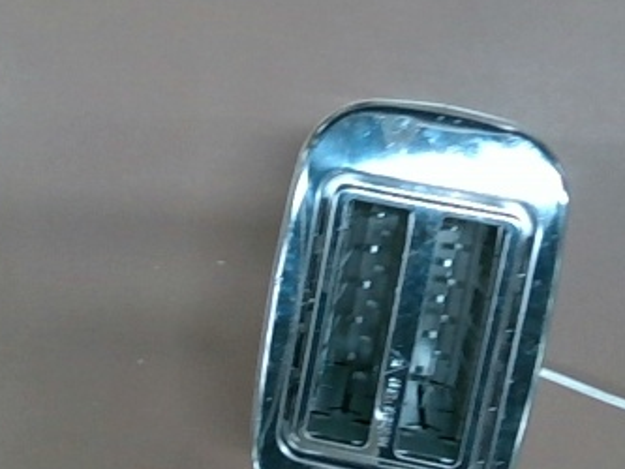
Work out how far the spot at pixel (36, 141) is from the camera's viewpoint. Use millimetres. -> Depth: 594 mm.
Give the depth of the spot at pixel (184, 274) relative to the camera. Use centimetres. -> Its depth is about 59.0 cm.
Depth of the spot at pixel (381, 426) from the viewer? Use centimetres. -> About 40.0 cm from the camera.
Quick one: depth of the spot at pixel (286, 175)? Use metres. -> Roughly 0.572 m from the viewpoint.
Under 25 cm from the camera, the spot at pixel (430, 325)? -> nope
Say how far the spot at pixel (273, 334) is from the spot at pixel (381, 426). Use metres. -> About 0.079 m, straight-line.
